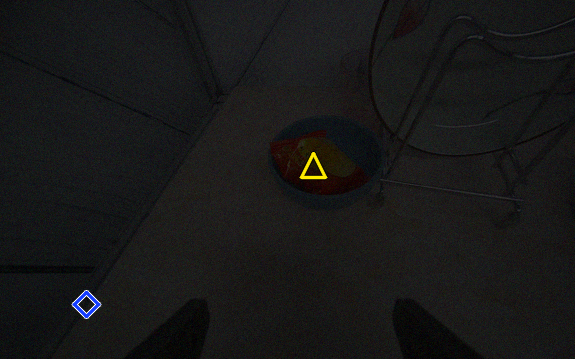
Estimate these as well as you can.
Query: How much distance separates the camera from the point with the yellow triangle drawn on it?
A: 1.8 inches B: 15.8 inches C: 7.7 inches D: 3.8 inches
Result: C
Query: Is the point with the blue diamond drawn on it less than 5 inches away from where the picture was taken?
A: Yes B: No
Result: B
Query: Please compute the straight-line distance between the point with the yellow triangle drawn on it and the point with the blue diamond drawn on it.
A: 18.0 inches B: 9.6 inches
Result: B
